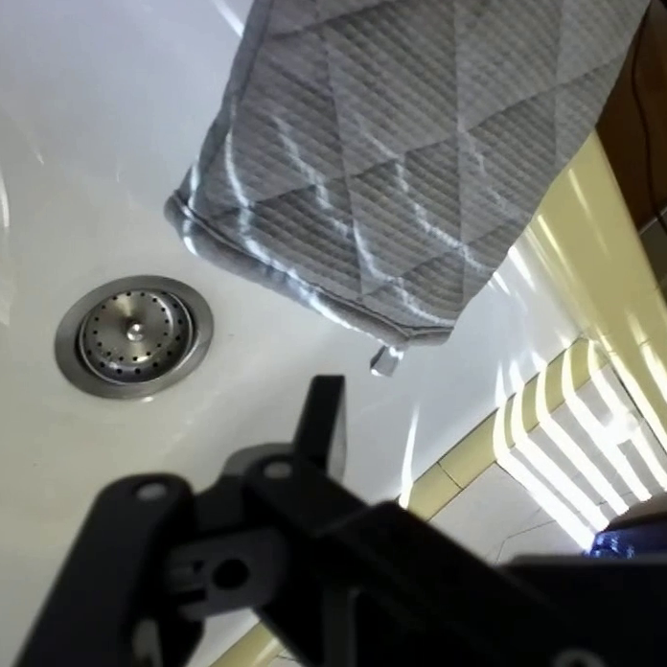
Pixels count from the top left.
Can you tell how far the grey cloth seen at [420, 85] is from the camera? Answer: Its depth is about 23.8 centimetres.
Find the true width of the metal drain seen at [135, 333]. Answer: Around 10.8 centimetres, I'd say.
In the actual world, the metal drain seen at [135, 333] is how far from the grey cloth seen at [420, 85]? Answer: Approximately 35.6 centimetres.
